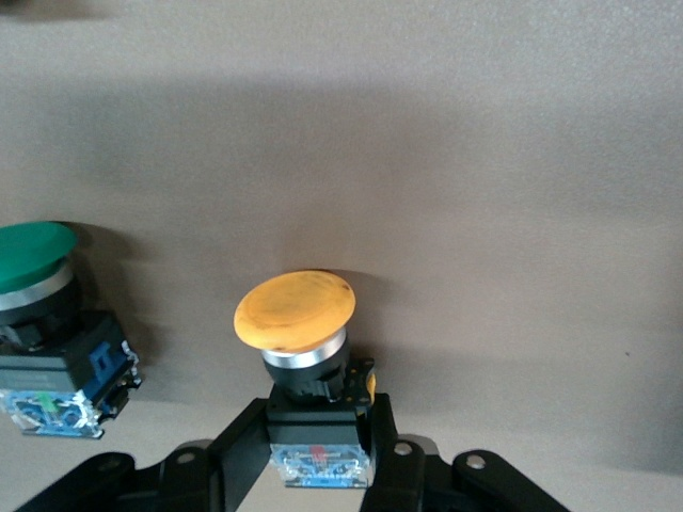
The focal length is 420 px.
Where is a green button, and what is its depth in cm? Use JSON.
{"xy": [34, 248], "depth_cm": 13.2}
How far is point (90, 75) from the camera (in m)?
0.12
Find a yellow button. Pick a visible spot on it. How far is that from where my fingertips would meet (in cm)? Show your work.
Where the fingertips would meet: pixel (318, 416), depth ≈ 16.4 cm
Yellow button: pixel (295, 309), depth ≈ 12.7 cm
Ahead = object depth - fingertip depth = 12.7 - 16.4 = -3.7 cm
Right of the fingertips ≈ -0.5 cm
Down from the fingertips ≈ -4.7 cm
Distance = sqrt(ahead^2 + right^2 + down^2) = sqrt((-3.7)^2 + (-0.5)^2 + (-4.7)^2) = 6.0 cm
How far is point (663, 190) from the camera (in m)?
0.12
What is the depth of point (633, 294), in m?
0.14
